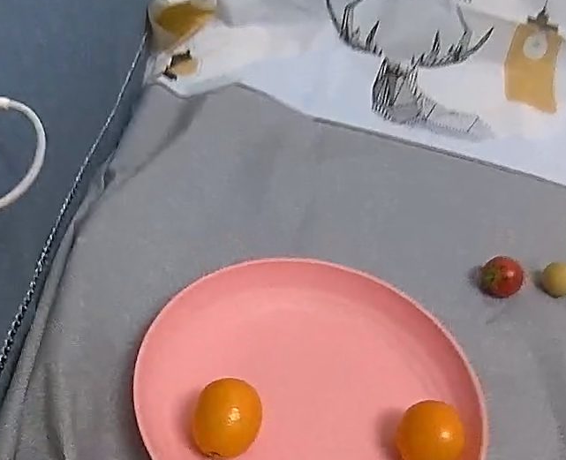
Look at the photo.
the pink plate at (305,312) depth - 410 mm
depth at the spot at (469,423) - 356 mm
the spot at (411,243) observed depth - 501 mm
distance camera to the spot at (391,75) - 662 mm
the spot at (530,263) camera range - 510 mm
